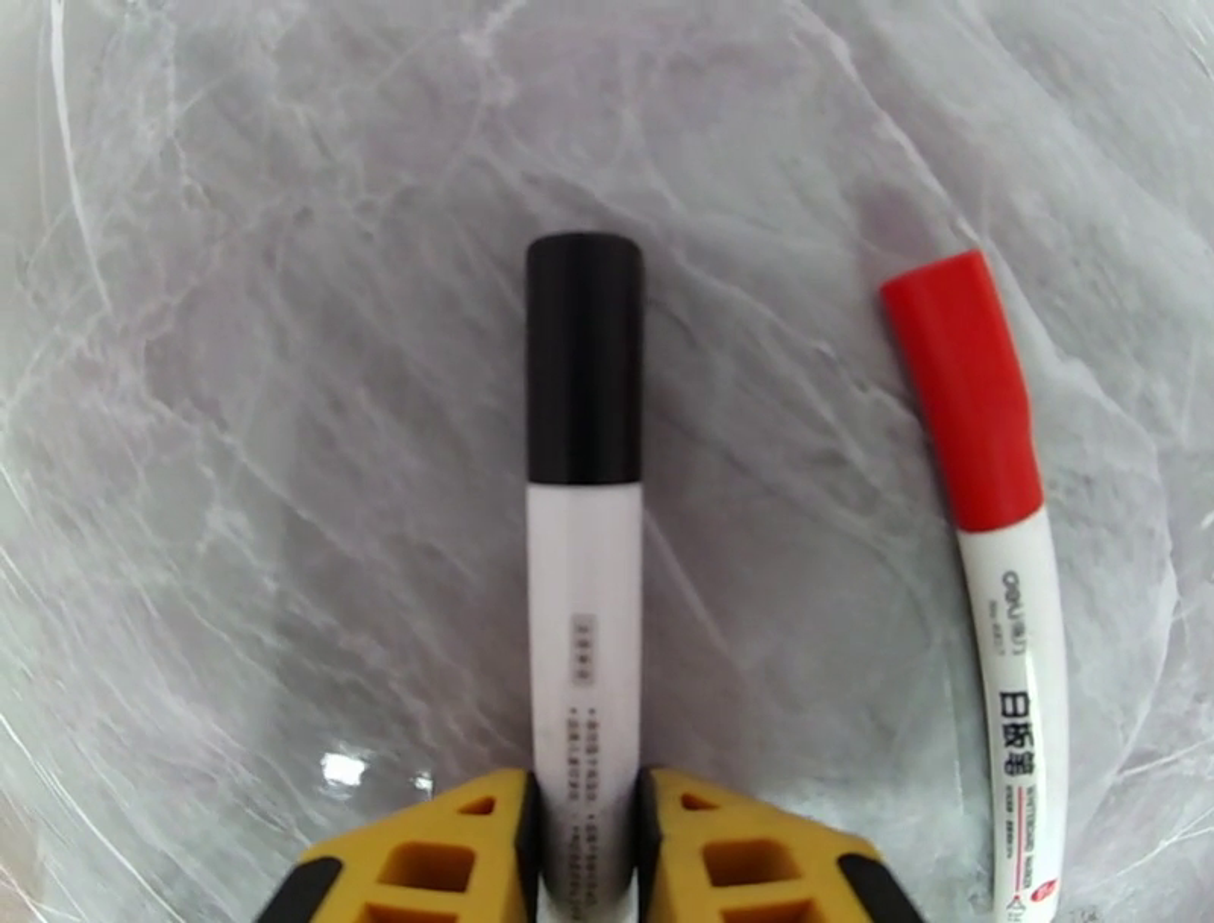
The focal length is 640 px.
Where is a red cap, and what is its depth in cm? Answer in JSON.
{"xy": [946, 311], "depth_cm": 7.3}
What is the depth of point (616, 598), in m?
0.077
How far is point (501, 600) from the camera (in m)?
0.091
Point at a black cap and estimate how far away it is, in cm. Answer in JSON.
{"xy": [583, 277], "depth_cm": 7.3}
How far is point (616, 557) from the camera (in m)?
0.077
